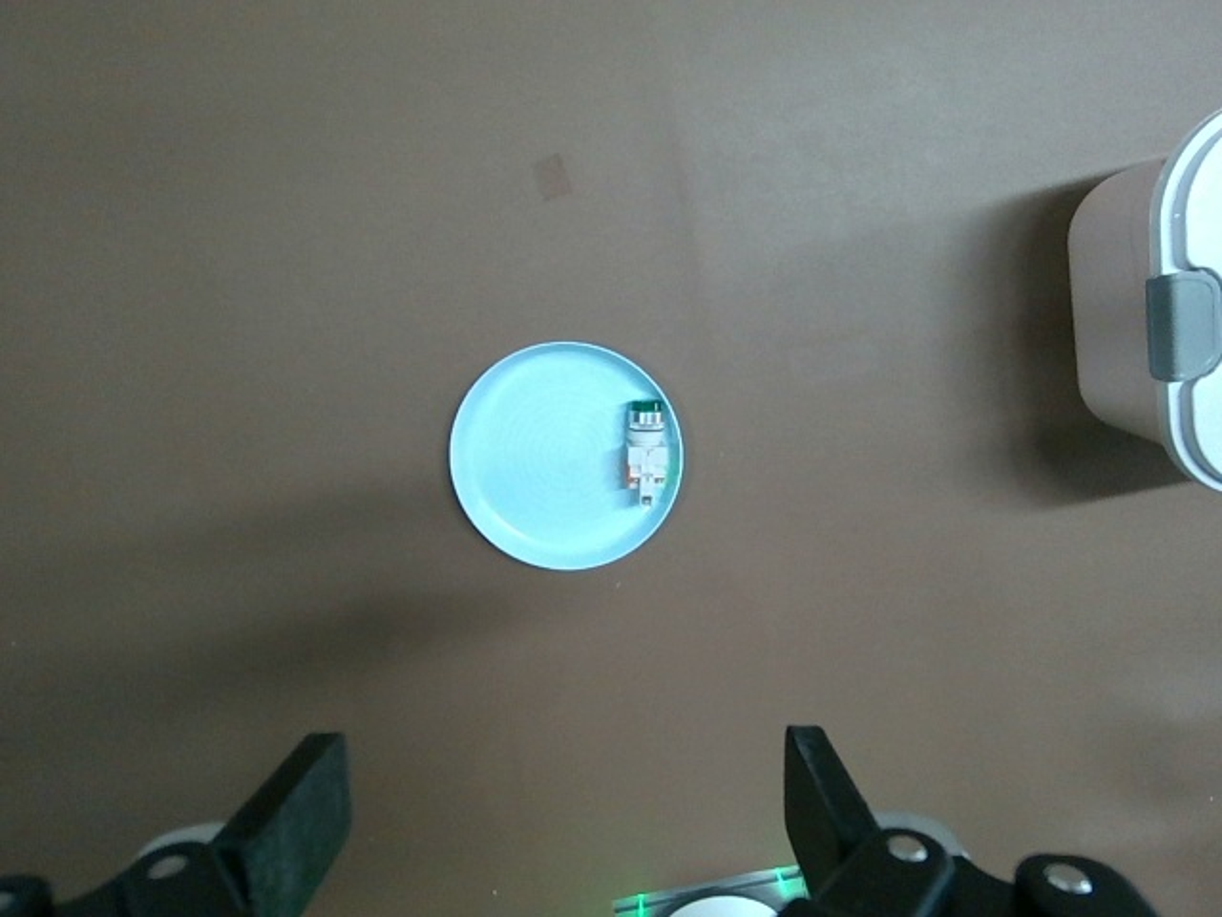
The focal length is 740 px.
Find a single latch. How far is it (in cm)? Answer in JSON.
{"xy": [1156, 316], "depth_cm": 44.6}
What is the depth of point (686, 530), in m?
0.619
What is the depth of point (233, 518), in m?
0.611
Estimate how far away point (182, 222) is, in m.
0.560
